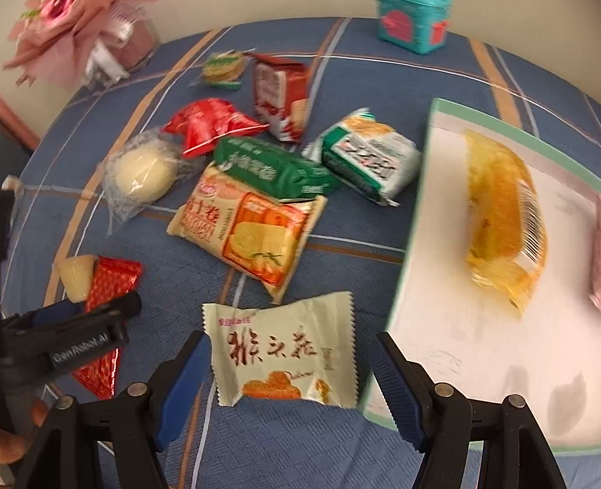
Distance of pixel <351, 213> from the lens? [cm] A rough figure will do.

It's roughly 19 centimeters from the lens.

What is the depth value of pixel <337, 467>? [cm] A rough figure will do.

The depth is 12 centimeters.

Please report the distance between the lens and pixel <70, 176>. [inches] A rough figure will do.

The depth is 11 inches.

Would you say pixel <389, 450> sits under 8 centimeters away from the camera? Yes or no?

No.

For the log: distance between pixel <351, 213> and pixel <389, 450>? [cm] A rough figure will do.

16 centimeters

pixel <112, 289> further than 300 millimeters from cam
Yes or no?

No.

